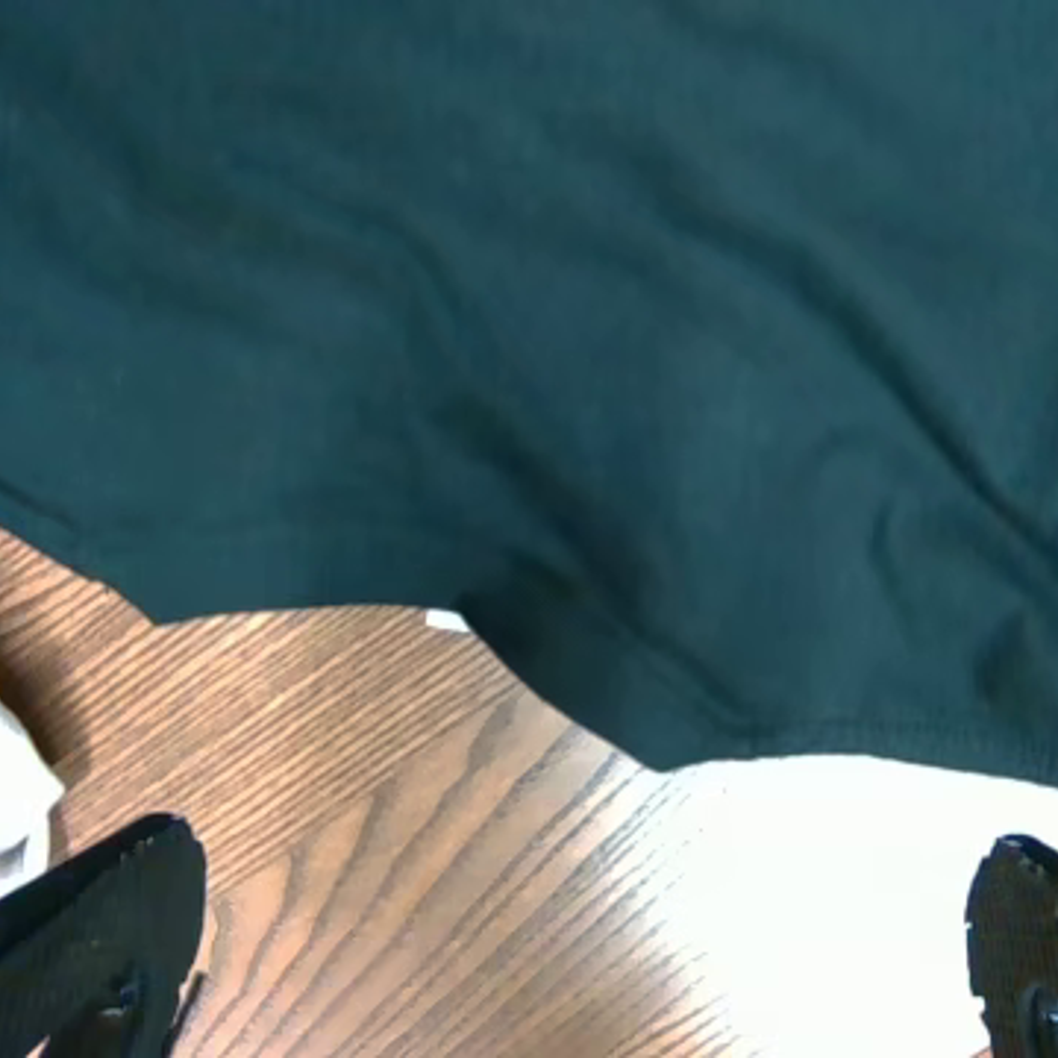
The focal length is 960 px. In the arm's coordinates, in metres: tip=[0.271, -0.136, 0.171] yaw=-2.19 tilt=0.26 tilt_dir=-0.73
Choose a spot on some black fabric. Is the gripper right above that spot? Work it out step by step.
Black fabric: at (894, 357)
Spot straight below the gripper: (573, 523)
Gap right in the image ≈ 0.089 m
Gap up in the image ≈ 0.047 m
Image right, in the arm's axes = (cos(yaw), sin(yaw)) = (cos(-2.19), sin(-2.19)) = (-0.580, -0.814)
Image up, in the arm's axes = (-sin(yaw), cos(yaw)) = (0.814, -0.580)
Move = gap right × image right + gap up × image up = 0.089 × (-0.580, -0.814) + 0.047 × (0.814, -0.580) = (-0.013, -0.100) m
New position = tip + move = (0.271, -0.136) + (-0.013, -0.100) = (0.258, -0.236) m
Length of the move = √((-0.013)² + (-0.100)²) = 0.101 m
Lined up (within 0.02 m)? 0.101 ≥ 0.02, so no
